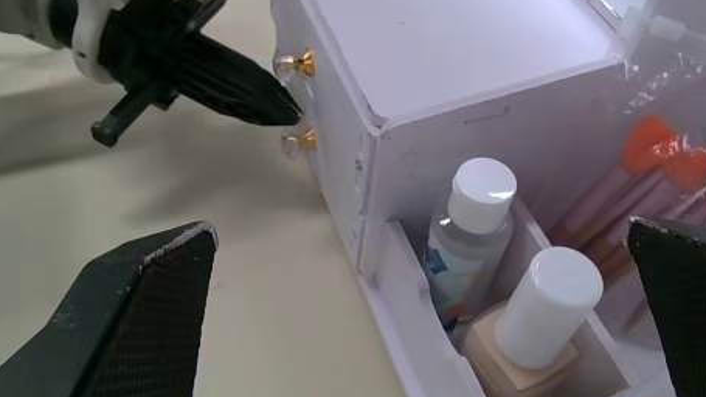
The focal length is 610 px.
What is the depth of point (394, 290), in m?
0.28
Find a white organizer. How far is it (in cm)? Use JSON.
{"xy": [463, 42], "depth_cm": 26.5}
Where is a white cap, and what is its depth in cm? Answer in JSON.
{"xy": [559, 289], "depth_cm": 19.4}
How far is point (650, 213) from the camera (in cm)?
26.7
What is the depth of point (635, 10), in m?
0.25
